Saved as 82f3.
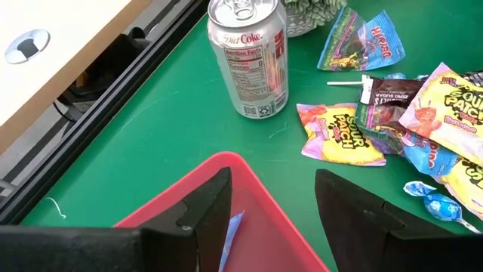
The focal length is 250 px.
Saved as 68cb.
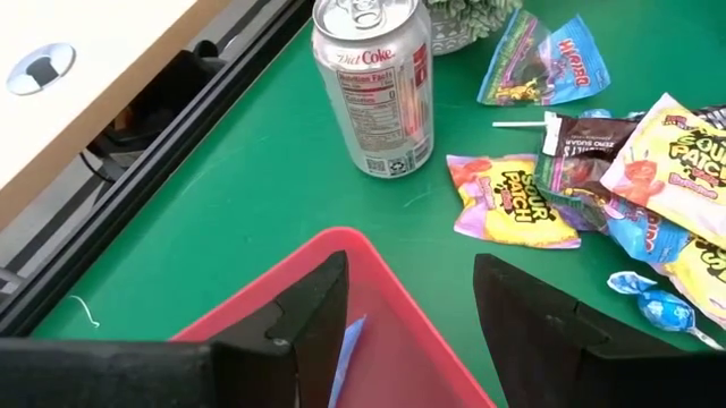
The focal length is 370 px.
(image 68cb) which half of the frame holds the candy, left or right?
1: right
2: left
1
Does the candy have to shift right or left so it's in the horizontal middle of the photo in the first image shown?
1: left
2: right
1
